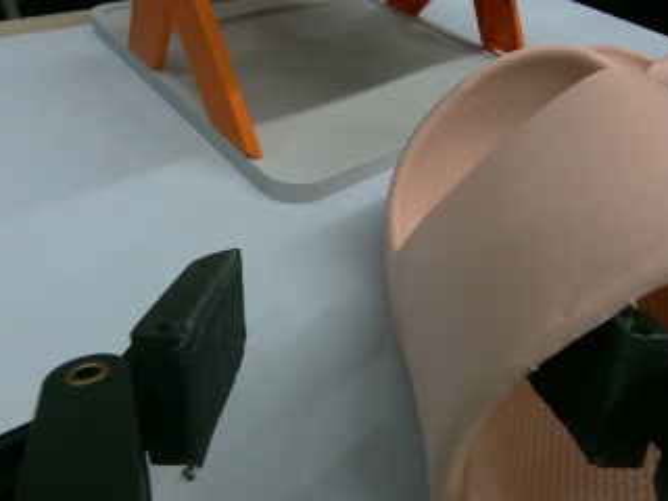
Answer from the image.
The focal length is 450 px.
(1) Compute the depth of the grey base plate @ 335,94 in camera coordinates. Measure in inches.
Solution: Its depth is about 11.2 inches.
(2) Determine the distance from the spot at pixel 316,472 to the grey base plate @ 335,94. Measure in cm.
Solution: About 22.1 centimeters apart.
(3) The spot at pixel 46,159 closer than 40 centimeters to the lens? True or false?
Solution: True
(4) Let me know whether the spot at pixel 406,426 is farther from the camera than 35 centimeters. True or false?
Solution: False
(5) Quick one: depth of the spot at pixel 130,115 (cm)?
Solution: Looks like 25.9 centimeters.
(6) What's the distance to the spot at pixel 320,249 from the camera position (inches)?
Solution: Somewhere near 7.9 inches.
